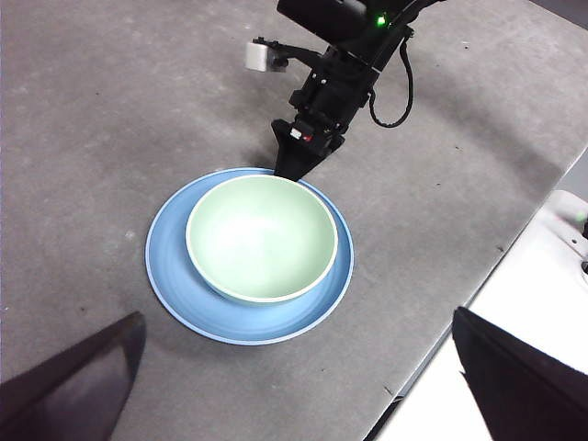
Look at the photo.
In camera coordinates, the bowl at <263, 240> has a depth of 44 centimeters.
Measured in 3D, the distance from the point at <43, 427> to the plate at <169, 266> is 33 centimeters.
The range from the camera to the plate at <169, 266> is 40 centimeters.
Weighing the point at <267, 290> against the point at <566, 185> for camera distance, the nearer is the point at <267, 290>.
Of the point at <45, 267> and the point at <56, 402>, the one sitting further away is the point at <45, 267>.
